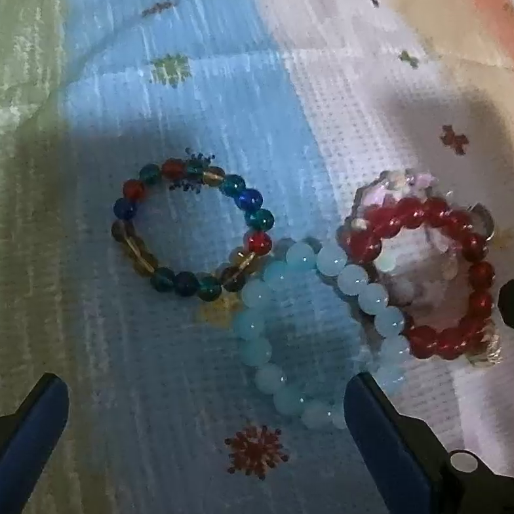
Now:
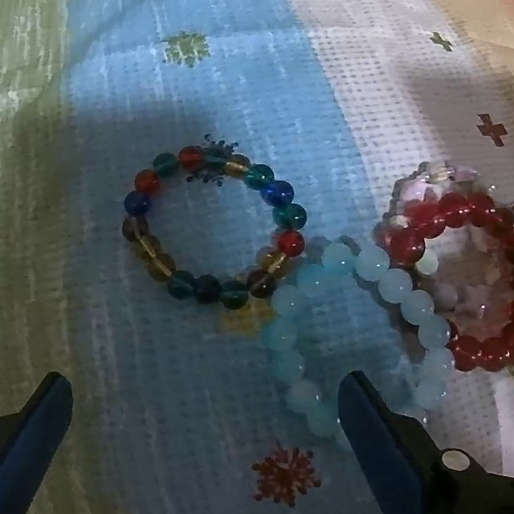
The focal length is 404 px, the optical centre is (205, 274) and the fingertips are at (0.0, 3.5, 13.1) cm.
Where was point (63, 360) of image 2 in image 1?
[58, 347]
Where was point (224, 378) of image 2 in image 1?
[200, 362]
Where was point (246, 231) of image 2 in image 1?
[221, 233]
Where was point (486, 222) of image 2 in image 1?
[443, 224]
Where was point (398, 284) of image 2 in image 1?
[355, 278]
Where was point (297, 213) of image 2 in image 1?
[266, 217]
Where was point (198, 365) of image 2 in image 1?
[178, 351]
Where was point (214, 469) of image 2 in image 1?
[190, 443]
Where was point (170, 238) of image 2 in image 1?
[153, 240]
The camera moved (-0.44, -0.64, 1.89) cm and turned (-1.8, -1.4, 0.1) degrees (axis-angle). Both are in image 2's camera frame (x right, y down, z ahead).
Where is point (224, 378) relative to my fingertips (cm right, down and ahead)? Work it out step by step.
Same point in image 1: (200, 362)
Lens distortion: small
Without the rotation = (200, 362) rotated by (1.8, 1.4, -0.1) degrees = (210, 349)
Disparity in y = 349 - 378 = -29 px
Pixels from centre = 349 - 274 = 75 px
Depth = (focal length * move down - pixels from centre * move ahead) / disparity = (404 * (-0.64) - 75 * 1.89) / (-29) = (-258.56 - 141.75) / (-29) = -400.31 / (-29) = 13.8 cm
Right of the camera ≈ 0.7 cm
Down from the camera ≈ 3.7 cm
Offset = (right, down, depth) - fingertips = (0.7, 3.7, 13.8) - (0.0, 3.5, 13.1) = (0.7, 0.2, 0.7) cm
Would the fingertips close on that exact spot? maybe
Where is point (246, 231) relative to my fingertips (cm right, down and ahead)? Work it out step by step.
Same point in image 1: (221, 233)
Lens distortion: small
Without the rotation = (221, 233) rotated by (1.8, 1.4, -0.1) degrees = (231, 220)
Disparity in x = 231 - 246 = -15 px
Pixels from centre = 231 - 205 = 26 px
Depth = (focal length * move right - pixels from centre * move ahead) / disparity = (404 * (-0.44) - 26 * 1.89) / (-15) = (-177.76 - 49.14) / (-15) = -226.9 / (-15) = 15.1 cm
Right of the camera = (x - centre x) * depth / focal length = (246 - 205) * 15.1 / 404 = 1.5 cm
Down from the camera = (y - centre y) * depth / focal length = (231 - 274) * 15.1 / 404 = -1.6 cm
Offset = (right, down, depth) - fingertips = (1.5, -1.6, 15.1) - (0.0, 3.5, 13.1) = (1.5, -5.1, 2.0) cm
Would the fingertips close on that exact spot? no
